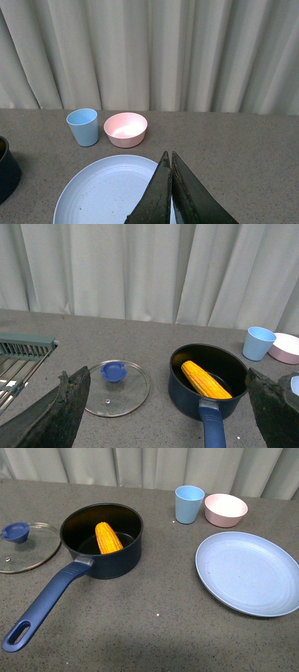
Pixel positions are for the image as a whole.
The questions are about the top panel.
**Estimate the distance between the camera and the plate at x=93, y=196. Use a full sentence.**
The estimated depth of the plate at x=93, y=196 from the camera is 36.9 cm.

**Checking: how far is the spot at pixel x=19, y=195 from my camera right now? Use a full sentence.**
The photo places the spot at pixel x=19, y=195 at a depth of 38.6 cm.

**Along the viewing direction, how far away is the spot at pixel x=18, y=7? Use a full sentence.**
Relative to the camera, the spot at pixel x=18, y=7 sits at a depth of 48.0 cm.

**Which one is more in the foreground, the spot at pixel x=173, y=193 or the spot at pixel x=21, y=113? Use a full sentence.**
Looking at the spot at pixel x=173, y=193 and the spot at pixel x=21, y=113, what sits nearer the lens is the spot at pixel x=173, y=193.

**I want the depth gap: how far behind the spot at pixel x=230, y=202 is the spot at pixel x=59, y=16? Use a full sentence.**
Subtracting the depth of the spot at pixel x=230, y=202 from that of the spot at pixel x=59, y=16 gives 11.8 cm.

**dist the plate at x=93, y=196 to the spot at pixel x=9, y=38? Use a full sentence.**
The vector from the plate at x=93, y=196 to the spot at pixel x=9, y=38 has a length of 52.0 cm.

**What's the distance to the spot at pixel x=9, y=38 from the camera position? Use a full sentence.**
The range from the camera to the spot at pixel x=9, y=38 is 54.2 cm.

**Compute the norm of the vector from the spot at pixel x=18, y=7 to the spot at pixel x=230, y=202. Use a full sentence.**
The 3D distance between the spot at pixel x=18, y=7 and the spot at pixel x=230, y=202 comes to 68.7 cm.

